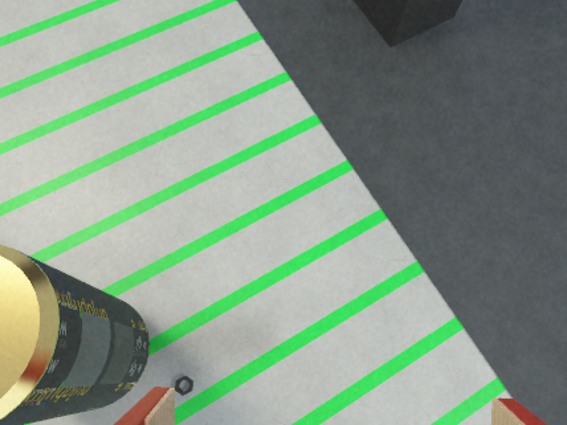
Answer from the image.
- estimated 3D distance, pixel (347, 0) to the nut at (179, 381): 1.423 meters
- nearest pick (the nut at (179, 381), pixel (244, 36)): The nut at (179, 381)
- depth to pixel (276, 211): 0.289 meters
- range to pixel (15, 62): 0.326 meters
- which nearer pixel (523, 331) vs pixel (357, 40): Pixel (523, 331)
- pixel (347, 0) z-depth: 1.404 meters
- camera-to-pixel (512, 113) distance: 1.268 meters
